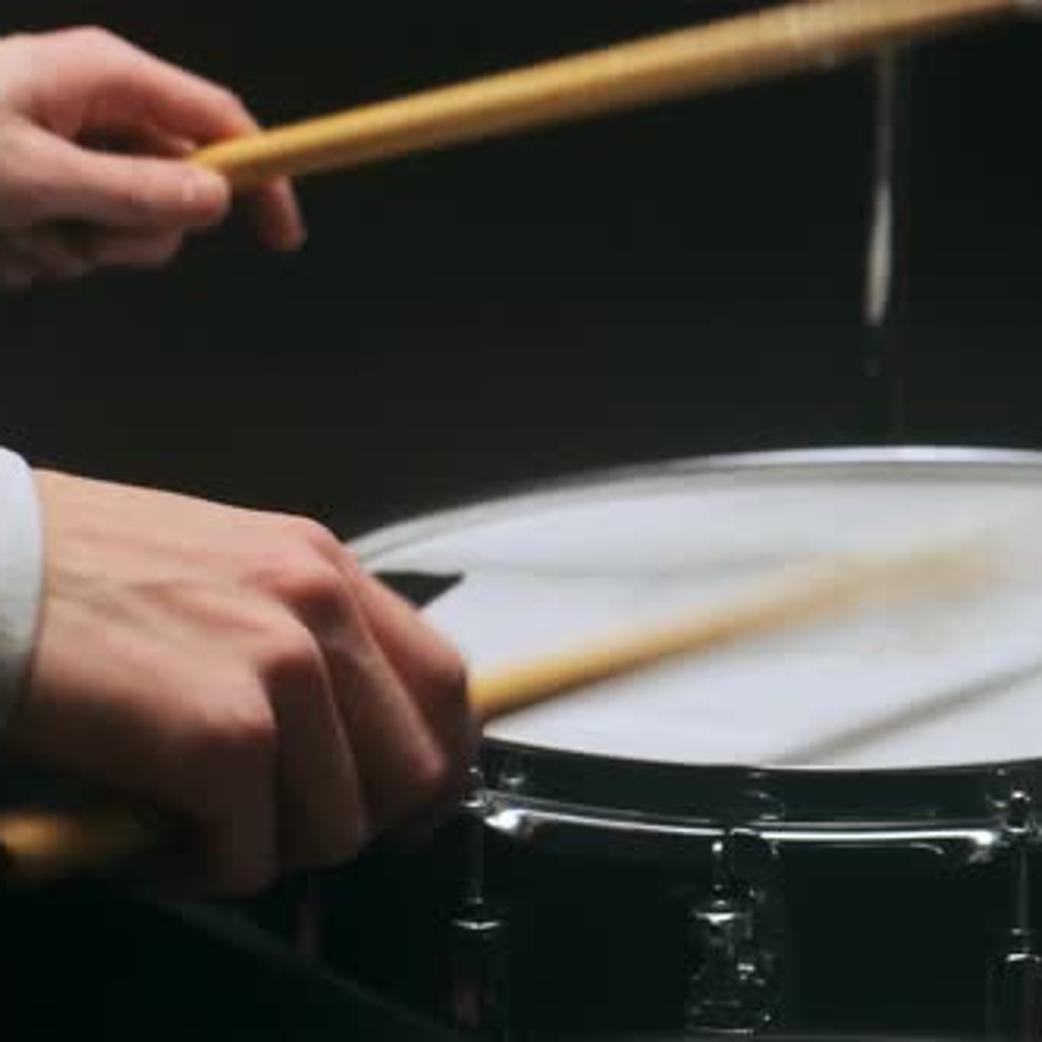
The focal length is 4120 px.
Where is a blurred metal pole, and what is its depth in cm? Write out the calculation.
Pixel: (886, 252)
Opposite edges: (883, 440), (892, 51)
Apparent size = sqrt((892 - 883)**2 + (440 - 51)**2) = 389 px
True size ~ 14.0 cm
Distance = focal length * true size / apparent size = 4120 * 14.0 / 389 = 148.3 cm
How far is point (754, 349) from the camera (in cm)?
163.7
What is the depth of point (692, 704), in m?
1.045
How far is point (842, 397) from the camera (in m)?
1.637
